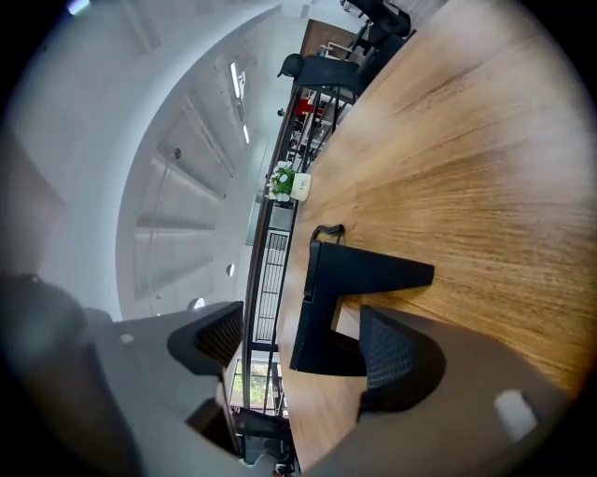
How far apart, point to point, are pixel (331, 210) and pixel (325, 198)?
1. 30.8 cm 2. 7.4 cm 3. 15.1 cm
2
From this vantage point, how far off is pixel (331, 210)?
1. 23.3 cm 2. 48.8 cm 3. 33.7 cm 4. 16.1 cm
3
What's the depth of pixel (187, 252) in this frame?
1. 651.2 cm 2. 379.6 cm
2
